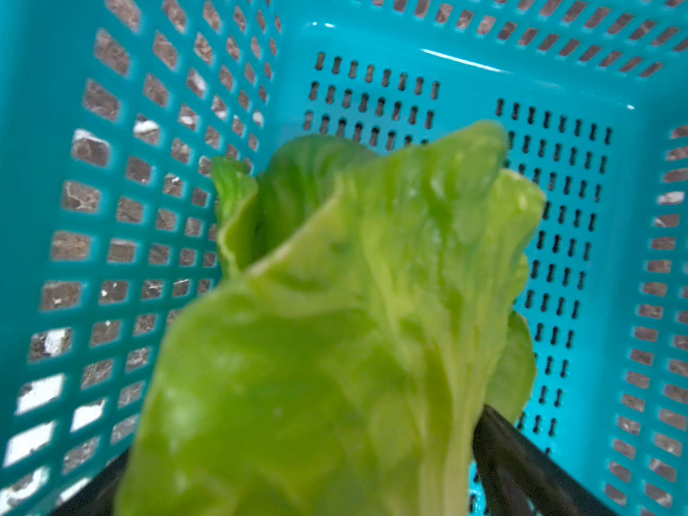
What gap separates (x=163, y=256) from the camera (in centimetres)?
9.2

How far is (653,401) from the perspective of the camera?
14.2 centimetres

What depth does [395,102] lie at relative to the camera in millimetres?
155

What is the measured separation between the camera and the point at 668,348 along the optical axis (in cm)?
14.1

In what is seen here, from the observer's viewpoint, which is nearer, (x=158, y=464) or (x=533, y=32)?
(x=158, y=464)

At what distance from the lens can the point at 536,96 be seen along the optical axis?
16.1 centimetres

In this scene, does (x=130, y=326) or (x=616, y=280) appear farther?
(x=616, y=280)

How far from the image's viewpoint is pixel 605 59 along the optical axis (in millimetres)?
150

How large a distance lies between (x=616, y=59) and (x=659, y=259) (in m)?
0.094

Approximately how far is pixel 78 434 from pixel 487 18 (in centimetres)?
21.6

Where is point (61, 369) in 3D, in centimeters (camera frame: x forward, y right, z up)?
(6.3, -6.5, -2.4)

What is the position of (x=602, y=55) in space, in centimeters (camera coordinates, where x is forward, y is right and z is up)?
(14.6, 12.4, 9.1)

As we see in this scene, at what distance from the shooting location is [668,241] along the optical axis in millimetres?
149

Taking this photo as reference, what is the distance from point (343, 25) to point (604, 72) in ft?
0.438

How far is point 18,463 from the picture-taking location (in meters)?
0.058

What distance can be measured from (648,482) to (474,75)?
0.202 metres

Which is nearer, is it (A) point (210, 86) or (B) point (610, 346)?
(A) point (210, 86)

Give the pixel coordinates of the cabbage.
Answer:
(344,334)
